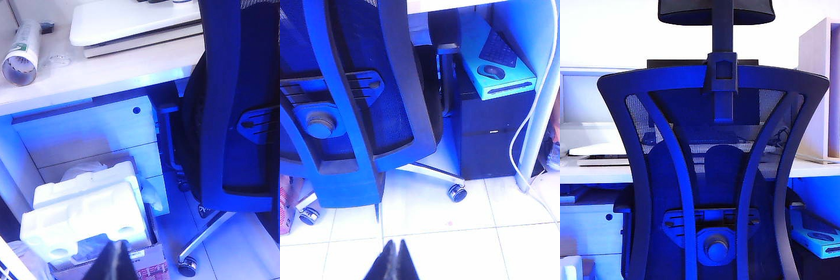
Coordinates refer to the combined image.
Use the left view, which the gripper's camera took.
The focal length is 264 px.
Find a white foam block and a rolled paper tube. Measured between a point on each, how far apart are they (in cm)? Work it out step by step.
White foam block: pixel (88, 215), depth ~ 57.9 cm
Rolled paper tube: pixel (23, 52), depth ~ 55.6 cm
Difference across the image ~ 37.2 cm
Depth difference = 57.9 - 55.6 = 2.3 cm
Total distance = sqrt(difference across the image**2 + depth difference**2) = sqrt(37.2**2 + 2.3**2) = 37.3 cm
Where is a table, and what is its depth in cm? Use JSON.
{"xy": [97, 75], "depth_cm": 57.0}
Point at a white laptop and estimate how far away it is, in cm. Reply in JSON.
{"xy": [126, 20], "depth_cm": 69.4}
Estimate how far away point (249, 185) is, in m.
0.63
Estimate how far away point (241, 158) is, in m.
0.60
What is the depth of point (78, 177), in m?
0.67
